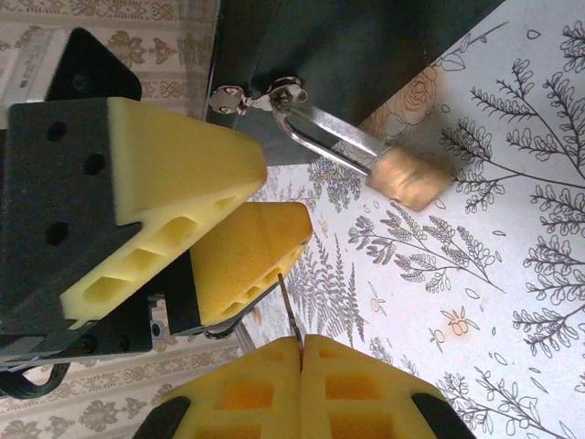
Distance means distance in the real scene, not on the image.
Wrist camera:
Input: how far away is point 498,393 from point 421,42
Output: About 128 millimetres.
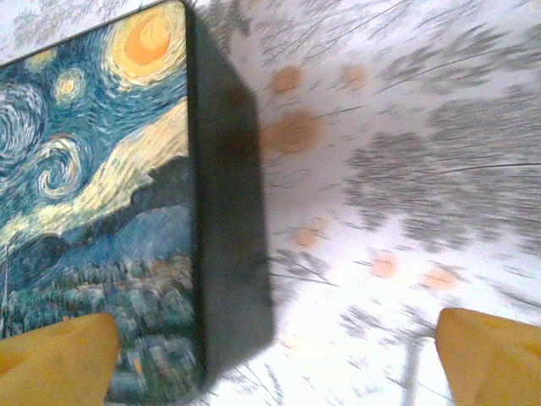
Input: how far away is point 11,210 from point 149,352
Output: About 108 millimetres.
